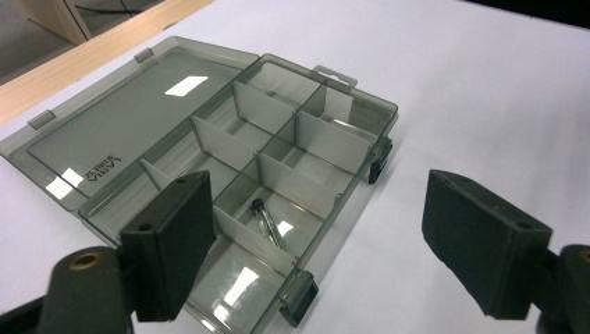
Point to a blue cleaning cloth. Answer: not in view
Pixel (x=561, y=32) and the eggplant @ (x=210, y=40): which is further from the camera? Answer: not in view
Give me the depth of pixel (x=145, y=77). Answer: 12.0 inches
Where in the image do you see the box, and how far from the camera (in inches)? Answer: (x=209, y=139), 9.2 inches
